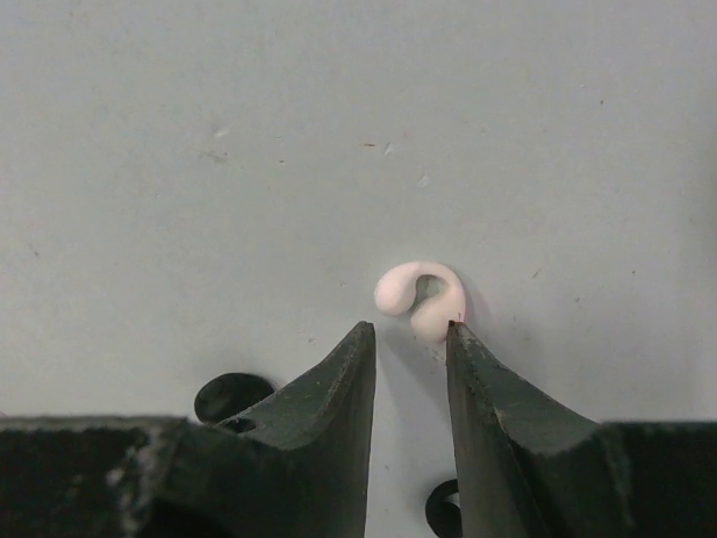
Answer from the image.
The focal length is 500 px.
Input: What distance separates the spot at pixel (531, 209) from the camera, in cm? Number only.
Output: 14.3
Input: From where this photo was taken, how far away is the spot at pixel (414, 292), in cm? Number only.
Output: 15.4
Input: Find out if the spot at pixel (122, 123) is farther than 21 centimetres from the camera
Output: no
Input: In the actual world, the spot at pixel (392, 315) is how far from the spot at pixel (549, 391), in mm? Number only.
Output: 72
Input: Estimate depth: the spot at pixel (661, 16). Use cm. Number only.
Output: 11.9
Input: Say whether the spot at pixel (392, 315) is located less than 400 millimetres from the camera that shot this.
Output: yes
